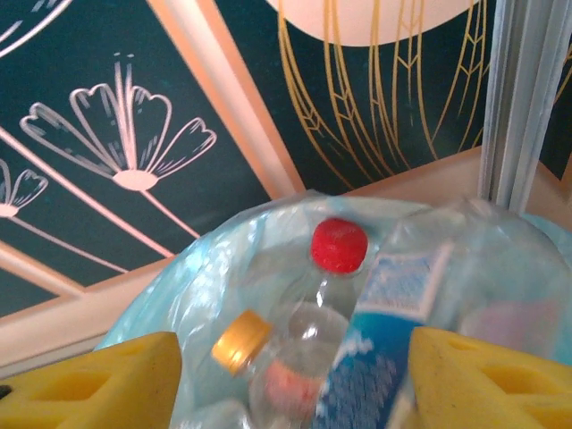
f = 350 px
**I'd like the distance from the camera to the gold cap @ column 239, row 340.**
~6.7 inches

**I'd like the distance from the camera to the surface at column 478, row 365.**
~2.7 inches

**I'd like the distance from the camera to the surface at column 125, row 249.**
~17.9 inches

